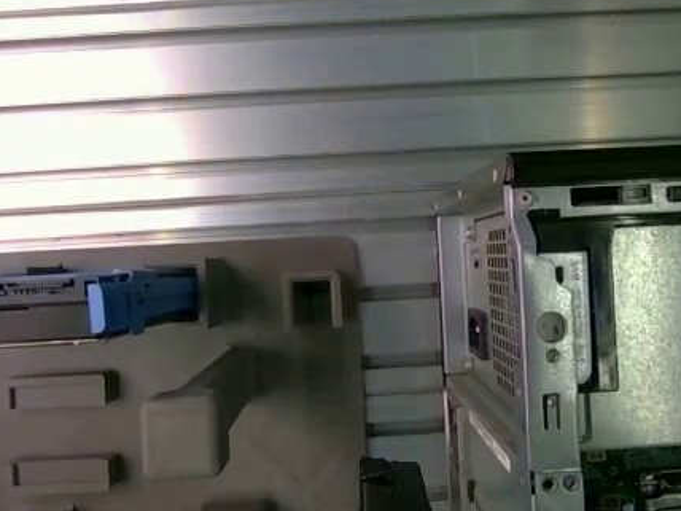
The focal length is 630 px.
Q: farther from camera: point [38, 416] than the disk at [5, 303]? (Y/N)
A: Y
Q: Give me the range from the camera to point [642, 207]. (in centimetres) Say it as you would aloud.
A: twenty centimetres
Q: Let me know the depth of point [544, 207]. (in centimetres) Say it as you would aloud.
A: twenty centimetres
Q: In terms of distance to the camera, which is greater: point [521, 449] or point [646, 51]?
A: point [646, 51]
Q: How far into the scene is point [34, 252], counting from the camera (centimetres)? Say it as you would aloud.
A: thirty-seven centimetres
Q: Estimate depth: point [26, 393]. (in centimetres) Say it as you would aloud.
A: thirty-six centimetres
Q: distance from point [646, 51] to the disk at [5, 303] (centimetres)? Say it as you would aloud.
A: thirty-seven centimetres
